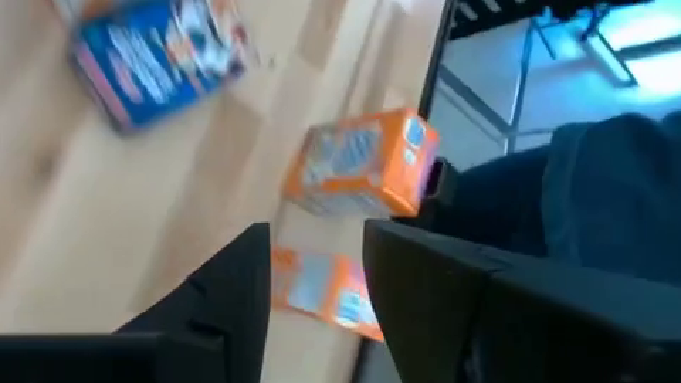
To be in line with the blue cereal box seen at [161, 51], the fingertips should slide 0.089 m to the left.
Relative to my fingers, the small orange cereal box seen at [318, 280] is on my right.
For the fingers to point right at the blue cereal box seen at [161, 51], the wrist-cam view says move up.
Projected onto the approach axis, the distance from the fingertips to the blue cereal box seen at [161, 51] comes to 0.227 m.
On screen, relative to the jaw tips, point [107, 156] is higher.
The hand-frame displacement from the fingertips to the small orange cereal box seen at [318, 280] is 0.019 m to the right, 0.122 m down and 0.164 m forward.
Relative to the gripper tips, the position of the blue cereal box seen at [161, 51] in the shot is higher.
